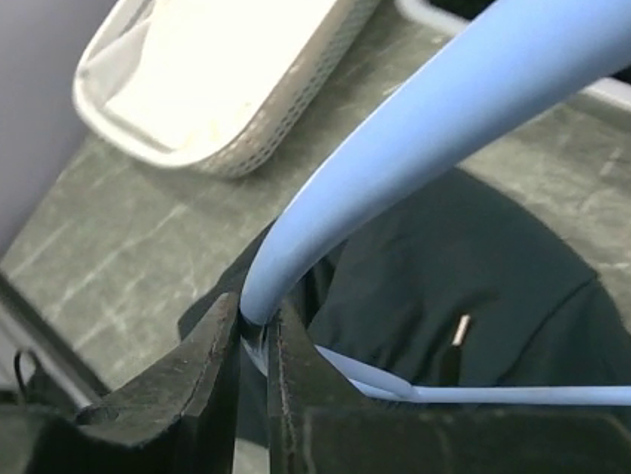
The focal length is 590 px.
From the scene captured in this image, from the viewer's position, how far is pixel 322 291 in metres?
0.455

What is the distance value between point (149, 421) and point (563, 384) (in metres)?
0.314

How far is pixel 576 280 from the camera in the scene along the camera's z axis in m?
0.350

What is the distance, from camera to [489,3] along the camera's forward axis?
1.351 ft

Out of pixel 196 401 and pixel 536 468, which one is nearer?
pixel 536 468

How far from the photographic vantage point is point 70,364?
1.823 feet

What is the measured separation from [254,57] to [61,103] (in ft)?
0.906

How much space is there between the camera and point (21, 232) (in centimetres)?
65.7

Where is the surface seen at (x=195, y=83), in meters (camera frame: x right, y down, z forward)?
(-0.116, -0.147, 0.554)

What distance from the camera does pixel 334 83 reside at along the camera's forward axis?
1.818ft

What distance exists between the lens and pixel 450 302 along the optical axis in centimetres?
38.2

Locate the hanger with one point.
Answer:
[458,78]

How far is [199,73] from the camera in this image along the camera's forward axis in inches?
21.94

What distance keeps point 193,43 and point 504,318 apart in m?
0.397

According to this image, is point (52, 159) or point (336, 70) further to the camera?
point (52, 159)

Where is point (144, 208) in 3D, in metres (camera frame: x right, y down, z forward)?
(-0.176, -0.029, 0.592)

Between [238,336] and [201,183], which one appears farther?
[201,183]

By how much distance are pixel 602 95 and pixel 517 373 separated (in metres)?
0.168
